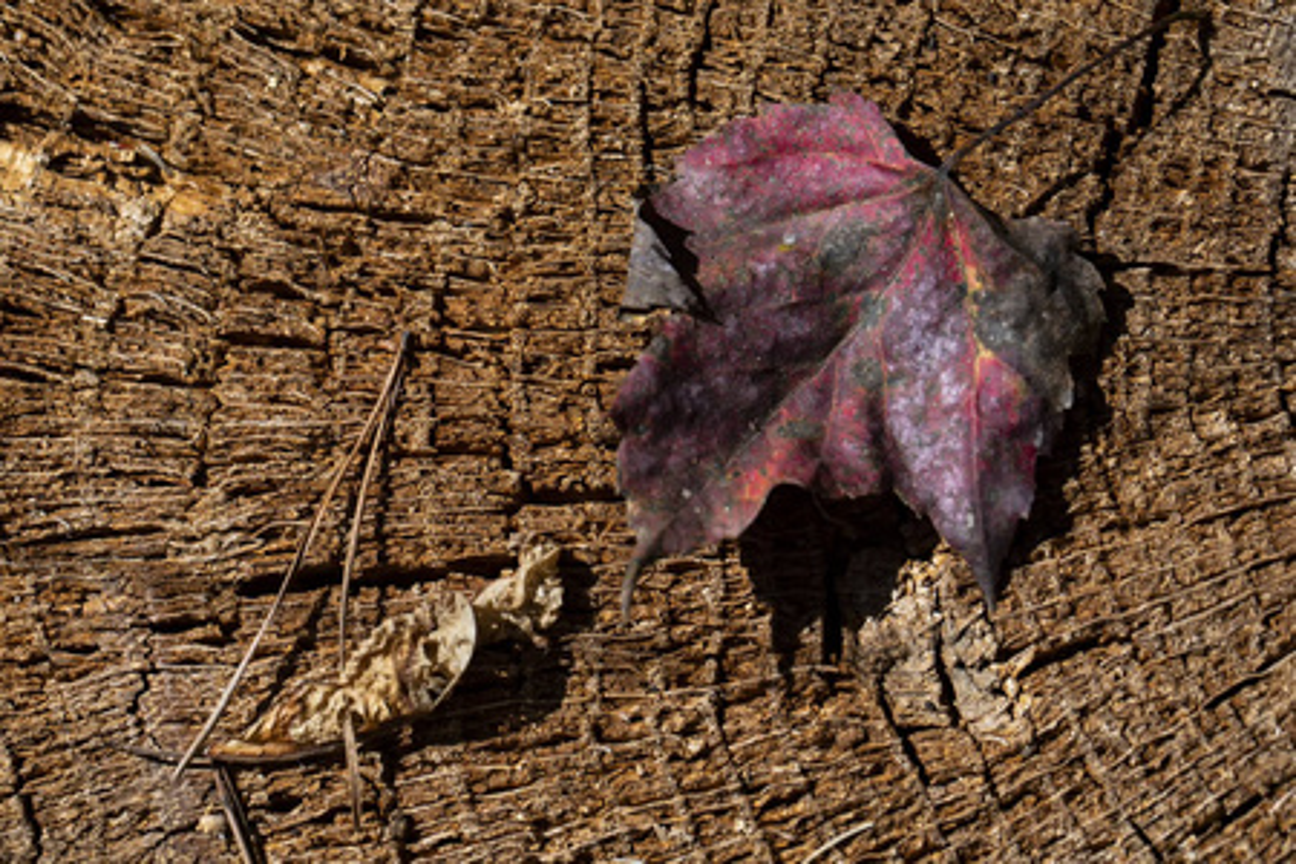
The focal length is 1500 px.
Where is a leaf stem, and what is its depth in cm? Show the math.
Position in the image: (1067, 82)
Edge pixels: (943, 165), (1196, 10)
Size in the image = √((1196 − 943)² + (165 − 10)²) = 297 px
True size ≈ 4.4 cm
Distance from the camera = focal length × true size / size in the image = 1500 × 4.4 / 297 = 22.2 cm
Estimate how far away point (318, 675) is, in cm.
21.0
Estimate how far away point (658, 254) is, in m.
0.216
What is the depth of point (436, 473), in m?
0.217
